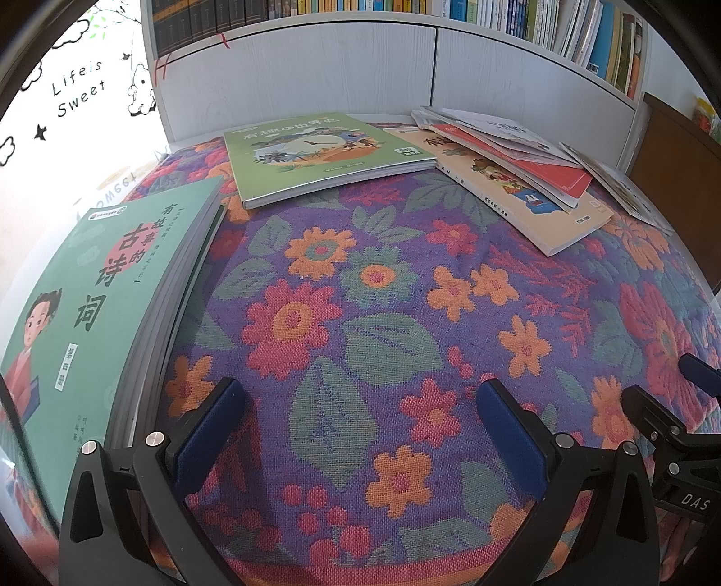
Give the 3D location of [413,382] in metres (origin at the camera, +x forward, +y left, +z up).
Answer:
(0.110, -0.023, -0.033)

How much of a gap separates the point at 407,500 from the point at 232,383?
0.258ft

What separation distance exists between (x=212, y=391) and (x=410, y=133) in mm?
306

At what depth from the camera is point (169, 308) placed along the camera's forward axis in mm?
111

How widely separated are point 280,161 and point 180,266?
0.455ft

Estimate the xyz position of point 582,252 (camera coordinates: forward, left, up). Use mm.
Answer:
(160, -173, 38)

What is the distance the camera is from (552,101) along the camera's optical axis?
0.308m

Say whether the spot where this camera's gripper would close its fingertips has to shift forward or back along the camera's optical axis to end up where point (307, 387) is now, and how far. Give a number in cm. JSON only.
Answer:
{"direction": "back", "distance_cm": 2.3}

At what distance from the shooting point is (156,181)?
23.4 cm

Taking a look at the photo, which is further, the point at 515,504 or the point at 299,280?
the point at 299,280

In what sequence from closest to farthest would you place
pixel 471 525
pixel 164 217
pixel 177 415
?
1. pixel 471 525
2. pixel 177 415
3. pixel 164 217

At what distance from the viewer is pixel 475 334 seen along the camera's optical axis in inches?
4.84

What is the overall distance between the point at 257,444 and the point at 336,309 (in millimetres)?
71

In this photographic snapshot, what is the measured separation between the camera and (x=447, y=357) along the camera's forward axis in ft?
0.381

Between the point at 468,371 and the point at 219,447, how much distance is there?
0.340 feet

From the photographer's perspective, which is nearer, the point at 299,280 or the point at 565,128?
the point at 299,280

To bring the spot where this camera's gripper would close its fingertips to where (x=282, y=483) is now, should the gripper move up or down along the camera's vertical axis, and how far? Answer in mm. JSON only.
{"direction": "down", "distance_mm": 32}

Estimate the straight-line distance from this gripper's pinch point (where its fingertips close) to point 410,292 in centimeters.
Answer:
4.8

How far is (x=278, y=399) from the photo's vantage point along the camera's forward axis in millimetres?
104

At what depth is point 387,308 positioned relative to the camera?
5.19 inches

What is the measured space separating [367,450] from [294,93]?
47.6 cm

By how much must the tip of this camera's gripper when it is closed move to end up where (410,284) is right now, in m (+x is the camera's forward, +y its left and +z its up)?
(0.010, -0.027, 0.043)

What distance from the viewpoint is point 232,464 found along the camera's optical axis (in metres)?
0.086

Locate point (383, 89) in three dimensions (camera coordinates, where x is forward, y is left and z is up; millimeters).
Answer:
(345, -40, 335)

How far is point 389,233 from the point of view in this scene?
0.165 meters

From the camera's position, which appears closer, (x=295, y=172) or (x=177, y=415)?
(x=177, y=415)

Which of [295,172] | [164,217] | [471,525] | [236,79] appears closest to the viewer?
[471,525]
